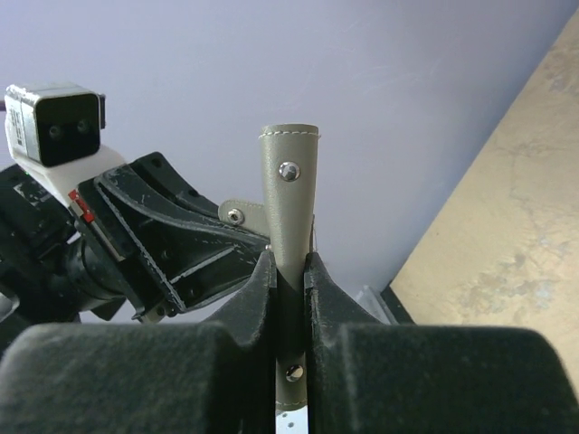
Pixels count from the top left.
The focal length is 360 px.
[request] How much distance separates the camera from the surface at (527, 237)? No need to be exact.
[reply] 43 centimetres
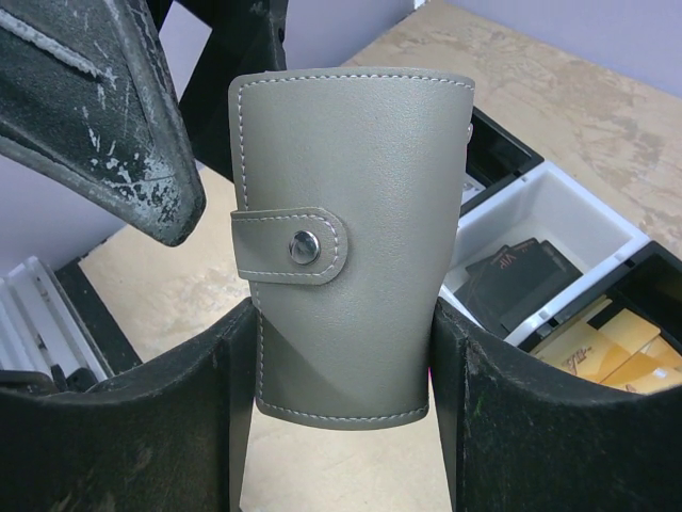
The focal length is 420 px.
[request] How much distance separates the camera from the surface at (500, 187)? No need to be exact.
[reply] 41 centimetres
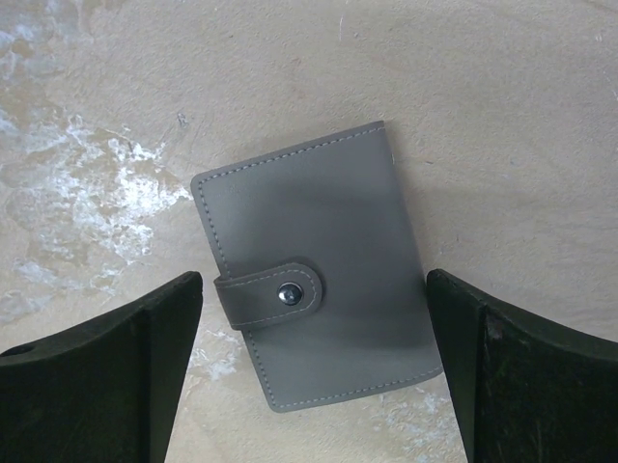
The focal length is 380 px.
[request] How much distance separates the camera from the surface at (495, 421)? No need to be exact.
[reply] 9 centimetres
